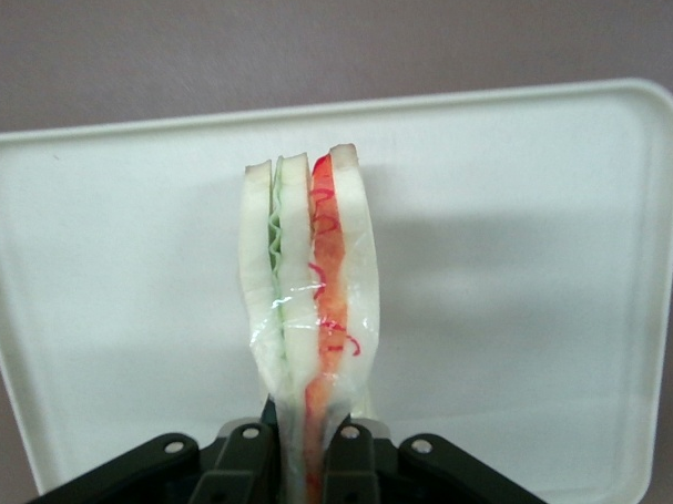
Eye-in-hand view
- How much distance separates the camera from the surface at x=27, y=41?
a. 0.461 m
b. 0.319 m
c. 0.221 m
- c
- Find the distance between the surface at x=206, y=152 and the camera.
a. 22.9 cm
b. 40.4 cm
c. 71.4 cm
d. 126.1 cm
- a
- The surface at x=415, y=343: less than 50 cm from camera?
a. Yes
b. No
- a
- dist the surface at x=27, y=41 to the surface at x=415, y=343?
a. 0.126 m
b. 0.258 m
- b
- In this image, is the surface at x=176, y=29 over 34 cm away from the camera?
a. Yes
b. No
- b
